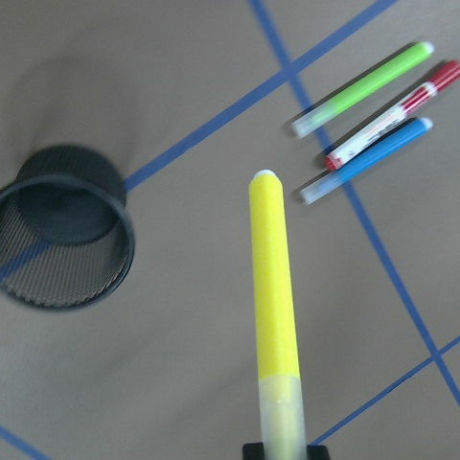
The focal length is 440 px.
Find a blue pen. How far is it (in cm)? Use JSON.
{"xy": [416, 126], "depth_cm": 41.8}
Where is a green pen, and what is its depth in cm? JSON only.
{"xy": [420, 52], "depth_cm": 39.7}
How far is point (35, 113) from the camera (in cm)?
32.8
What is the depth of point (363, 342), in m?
0.514
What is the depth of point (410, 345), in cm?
54.1
